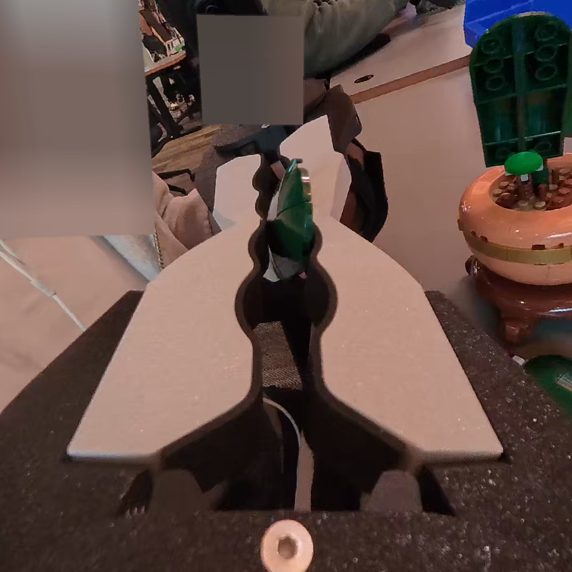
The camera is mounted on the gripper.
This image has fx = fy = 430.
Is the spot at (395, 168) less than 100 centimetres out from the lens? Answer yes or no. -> yes
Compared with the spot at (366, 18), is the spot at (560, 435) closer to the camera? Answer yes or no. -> yes
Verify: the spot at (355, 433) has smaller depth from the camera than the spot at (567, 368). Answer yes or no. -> yes
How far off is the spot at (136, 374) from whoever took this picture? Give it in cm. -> 7.7 centimetres
